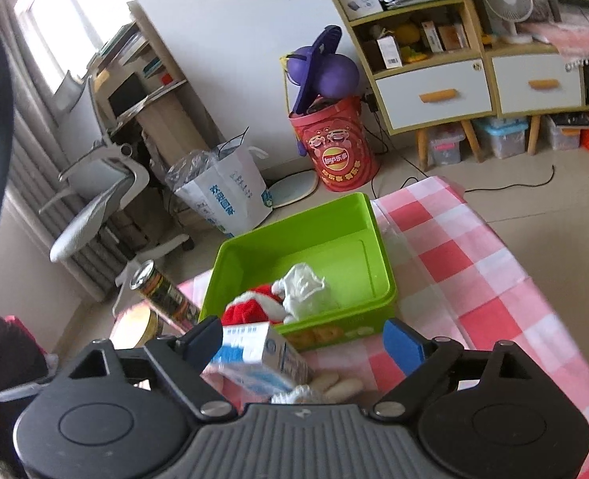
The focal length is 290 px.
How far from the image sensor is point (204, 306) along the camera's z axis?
0.387 m

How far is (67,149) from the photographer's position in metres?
1.194

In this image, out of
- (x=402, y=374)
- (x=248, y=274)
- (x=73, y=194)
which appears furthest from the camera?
(x=73, y=194)

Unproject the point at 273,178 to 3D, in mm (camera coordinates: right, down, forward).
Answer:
(-108, -312, 1477)

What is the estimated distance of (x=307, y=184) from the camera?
1.311 m

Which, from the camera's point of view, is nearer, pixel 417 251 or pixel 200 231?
pixel 417 251

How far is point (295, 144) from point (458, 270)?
1.132 m

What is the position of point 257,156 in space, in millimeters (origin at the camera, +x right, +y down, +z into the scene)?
(-171, -380, 1304)

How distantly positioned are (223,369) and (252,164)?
41.69 inches

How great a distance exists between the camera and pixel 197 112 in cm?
136.5

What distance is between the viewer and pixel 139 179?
3.712ft

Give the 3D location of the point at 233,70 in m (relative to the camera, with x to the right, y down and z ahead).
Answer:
(-0.271, -0.748, 1.131)

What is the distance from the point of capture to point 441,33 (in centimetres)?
71.4

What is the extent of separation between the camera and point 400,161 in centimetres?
109.9

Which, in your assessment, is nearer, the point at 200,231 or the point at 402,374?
the point at 402,374

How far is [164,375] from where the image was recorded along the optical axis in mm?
67

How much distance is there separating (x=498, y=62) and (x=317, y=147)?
0.727 meters

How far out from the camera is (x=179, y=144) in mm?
1290

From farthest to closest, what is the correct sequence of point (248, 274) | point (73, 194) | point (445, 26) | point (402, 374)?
point (73, 194) > point (445, 26) > point (248, 274) > point (402, 374)

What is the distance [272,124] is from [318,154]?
1.138 feet

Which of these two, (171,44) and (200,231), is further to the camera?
(200,231)

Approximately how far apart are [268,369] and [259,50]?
1212mm

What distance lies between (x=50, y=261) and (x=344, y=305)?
1.776 metres
